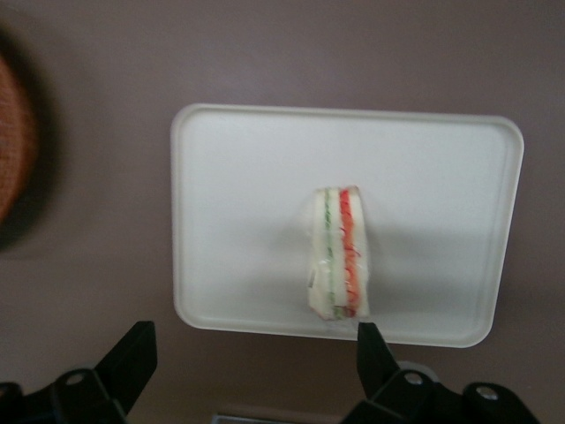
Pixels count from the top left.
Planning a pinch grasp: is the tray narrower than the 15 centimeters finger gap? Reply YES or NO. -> NO.
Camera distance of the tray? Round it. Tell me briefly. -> Looking through the camera, the tray is about 39 centimeters away.
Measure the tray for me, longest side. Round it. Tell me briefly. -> The length of the tray is about 39 centimeters.
